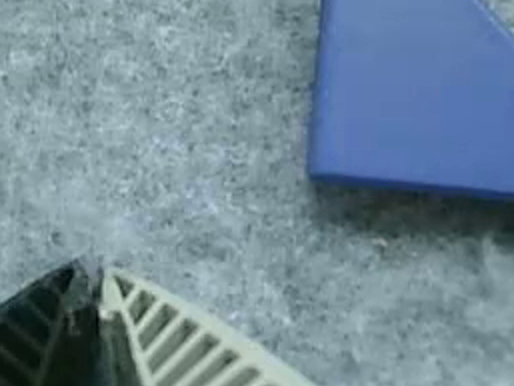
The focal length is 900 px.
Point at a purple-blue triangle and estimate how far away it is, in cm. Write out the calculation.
Position in the image: (429, 101)
Edge pixels: (331, 179), (503, 27)
Size in the image = √((503 − 331)² + (179 − 27)²) = 230 px
Actual size ≈ 3.1 cm
Depth = focal length × actual size / size in the image = 900 × 3.1 / 230 = 12.1 cm
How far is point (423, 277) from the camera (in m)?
0.130
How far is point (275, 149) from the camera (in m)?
0.133
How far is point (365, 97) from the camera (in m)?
0.122
